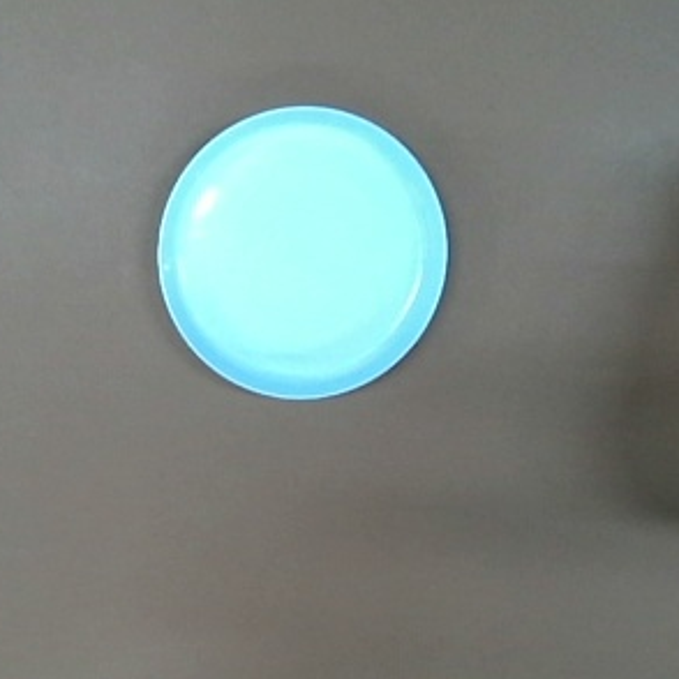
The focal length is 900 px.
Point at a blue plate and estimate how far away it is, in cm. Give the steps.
Position in the image: (303, 250)
Endpoints: (303, 107), (303, 398)
Size in pixels = 398 - 107 = 291 px
Physical size ≈ 18.6 cm
Depth = focal length × physical size / size in pixels = 900 × 18.6 / 291 = 57.5 cm
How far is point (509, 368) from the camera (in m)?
0.604
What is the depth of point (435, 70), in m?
0.568
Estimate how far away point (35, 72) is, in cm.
58.1
